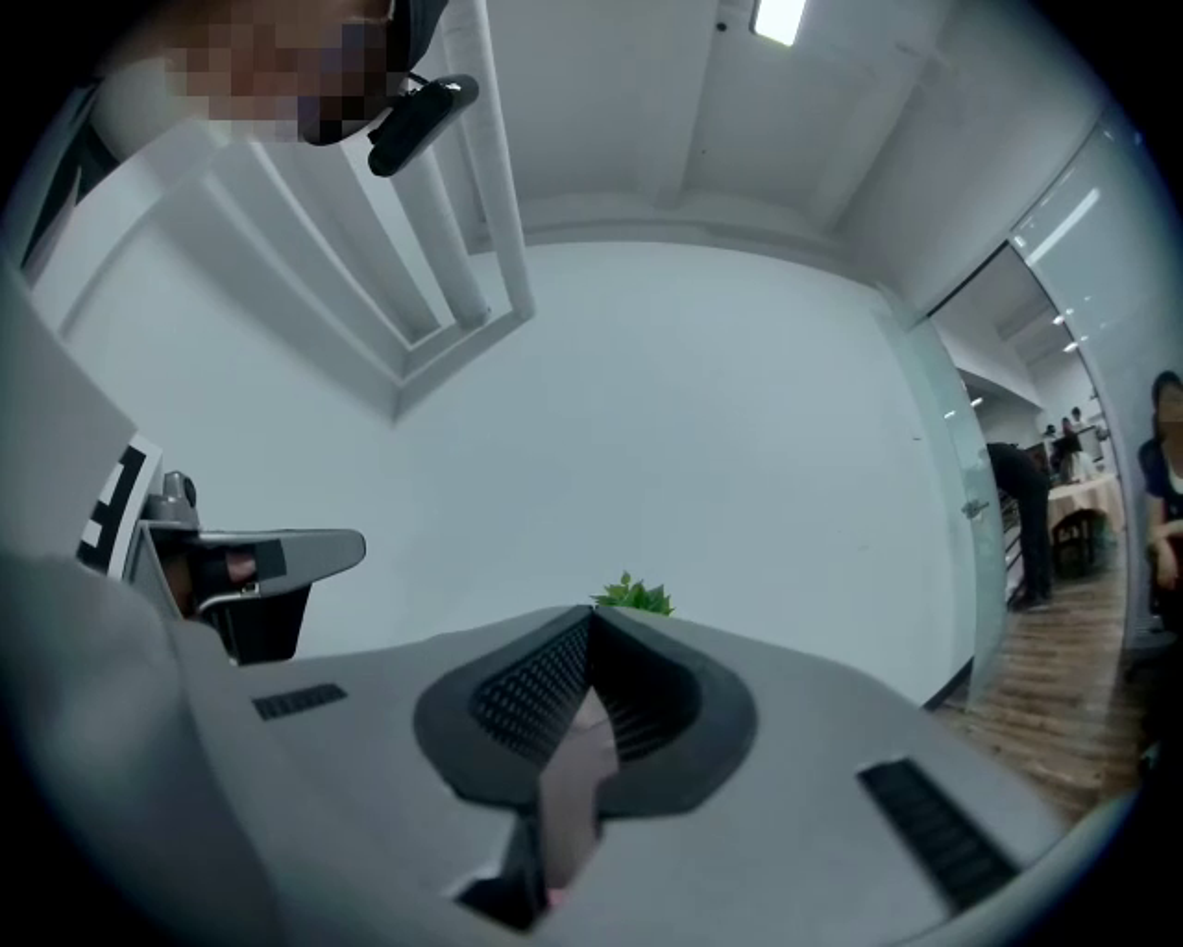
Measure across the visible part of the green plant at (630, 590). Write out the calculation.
True size: about 15.8 cm
Endpoints: (605, 587), (669, 597)
Apparent size = sqrt((669 - 605)^2 + (597 - 587)^2) = 65 px
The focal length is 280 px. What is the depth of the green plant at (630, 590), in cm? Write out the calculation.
Depth = focal length * true size / apparent size = 280 * 15.8 / 65 = 68.1 cm
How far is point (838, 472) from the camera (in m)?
0.79
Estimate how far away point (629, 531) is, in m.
0.75
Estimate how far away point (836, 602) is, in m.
0.68
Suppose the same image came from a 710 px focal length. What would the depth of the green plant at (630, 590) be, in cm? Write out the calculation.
Depth = focal length * true size / apparent size = 710 * 15.8 / 65 = 172.6 cm
